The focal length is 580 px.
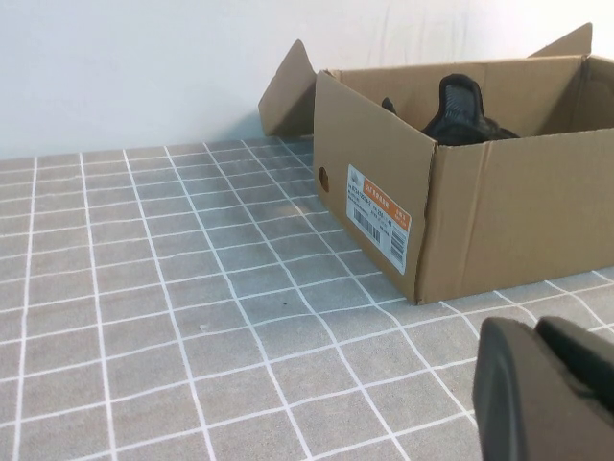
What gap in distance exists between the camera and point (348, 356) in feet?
1.25

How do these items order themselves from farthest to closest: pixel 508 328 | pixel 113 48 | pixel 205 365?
pixel 113 48 → pixel 205 365 → pixel 508 328

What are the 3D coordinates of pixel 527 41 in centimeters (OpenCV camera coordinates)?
(31.4, -28.4, 82.8)

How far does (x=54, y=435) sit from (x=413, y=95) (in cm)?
42.9

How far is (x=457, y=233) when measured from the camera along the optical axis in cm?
41.1

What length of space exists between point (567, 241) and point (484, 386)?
388mm

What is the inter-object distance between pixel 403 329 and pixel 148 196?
314 mm

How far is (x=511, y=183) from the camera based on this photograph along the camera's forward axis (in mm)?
401

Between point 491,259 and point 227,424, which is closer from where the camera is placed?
point 227,424

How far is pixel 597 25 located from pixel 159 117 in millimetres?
642

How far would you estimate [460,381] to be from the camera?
362mm

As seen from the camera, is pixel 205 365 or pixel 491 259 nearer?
pixel 205 365

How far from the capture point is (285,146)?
0.73 m

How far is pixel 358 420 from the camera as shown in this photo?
0.33 metres

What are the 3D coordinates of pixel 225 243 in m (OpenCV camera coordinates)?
(-0.069, 0.000, 0.511)

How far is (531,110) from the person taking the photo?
2.076 ft

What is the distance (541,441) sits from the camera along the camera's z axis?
0.07 m

